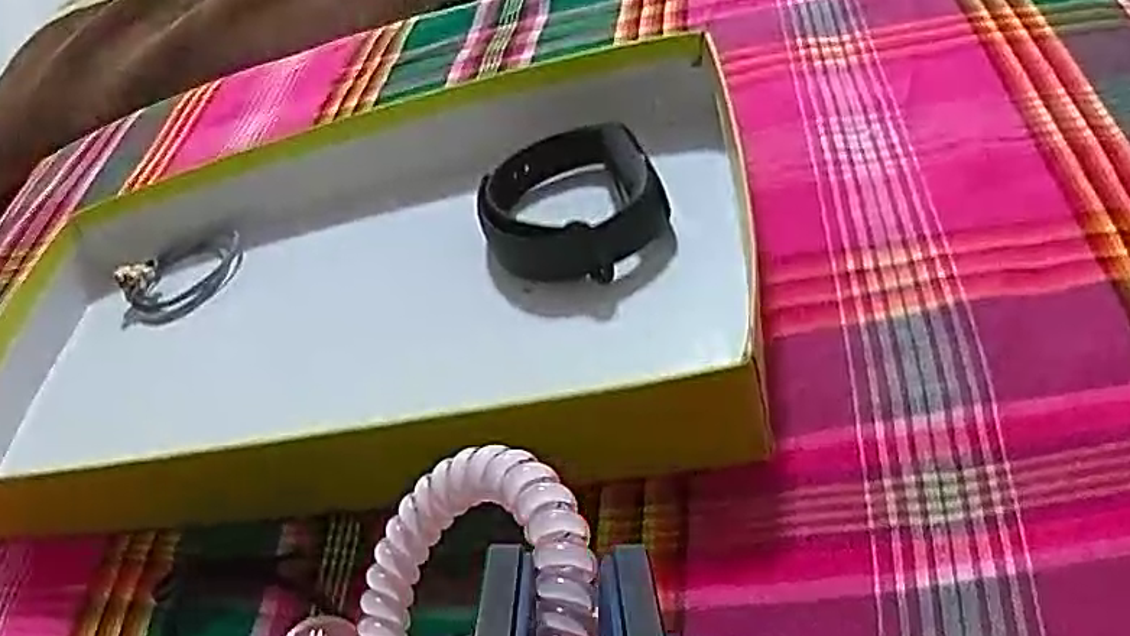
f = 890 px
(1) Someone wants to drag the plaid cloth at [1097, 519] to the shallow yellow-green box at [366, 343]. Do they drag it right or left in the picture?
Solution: Left
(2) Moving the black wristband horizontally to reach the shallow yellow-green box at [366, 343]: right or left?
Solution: Left
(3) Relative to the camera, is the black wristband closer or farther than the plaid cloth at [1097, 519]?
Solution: Farther
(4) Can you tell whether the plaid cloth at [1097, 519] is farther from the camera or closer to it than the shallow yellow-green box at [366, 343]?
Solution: Closer
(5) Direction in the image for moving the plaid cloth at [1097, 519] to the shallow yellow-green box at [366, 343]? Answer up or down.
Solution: Up
